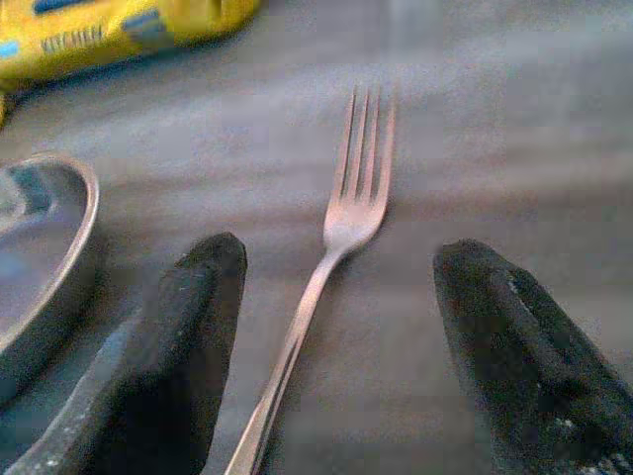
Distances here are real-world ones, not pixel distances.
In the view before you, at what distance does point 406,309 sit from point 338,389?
2.9cm

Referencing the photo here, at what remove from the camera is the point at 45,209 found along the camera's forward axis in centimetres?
19.1

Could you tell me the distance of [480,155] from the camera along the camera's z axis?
0.145m

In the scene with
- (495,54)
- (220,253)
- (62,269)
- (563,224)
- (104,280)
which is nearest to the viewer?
(220,253)

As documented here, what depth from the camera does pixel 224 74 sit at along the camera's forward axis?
0.268 metres

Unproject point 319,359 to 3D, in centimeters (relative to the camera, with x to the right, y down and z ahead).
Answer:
(0.1, 3.6, 11.3)

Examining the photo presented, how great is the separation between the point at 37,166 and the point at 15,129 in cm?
19.1

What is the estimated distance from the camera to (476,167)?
142 mm

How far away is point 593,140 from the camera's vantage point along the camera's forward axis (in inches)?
5.26

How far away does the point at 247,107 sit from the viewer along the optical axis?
22.6cm

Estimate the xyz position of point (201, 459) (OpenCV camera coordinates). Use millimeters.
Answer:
(-20, 40, 70)

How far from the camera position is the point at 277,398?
0.109 m

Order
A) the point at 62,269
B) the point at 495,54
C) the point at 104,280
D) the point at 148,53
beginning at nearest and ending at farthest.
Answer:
the point at 62,269 → the point at 104,280 → the point at 495,54 → the point at 148,53

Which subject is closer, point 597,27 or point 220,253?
point 220,253

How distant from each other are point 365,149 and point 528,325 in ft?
0.374

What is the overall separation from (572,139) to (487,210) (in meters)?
0.042

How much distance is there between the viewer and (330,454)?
0.316ft

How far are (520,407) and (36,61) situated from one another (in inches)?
16.47

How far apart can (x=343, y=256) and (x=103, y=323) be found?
0.090 metres

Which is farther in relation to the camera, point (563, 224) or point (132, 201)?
point (132, 201)

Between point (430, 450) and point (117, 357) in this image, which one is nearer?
point (117, 357)

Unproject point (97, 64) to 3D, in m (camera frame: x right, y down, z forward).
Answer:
(-0.188, -0.143, 0.344)

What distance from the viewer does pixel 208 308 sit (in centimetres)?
6.9
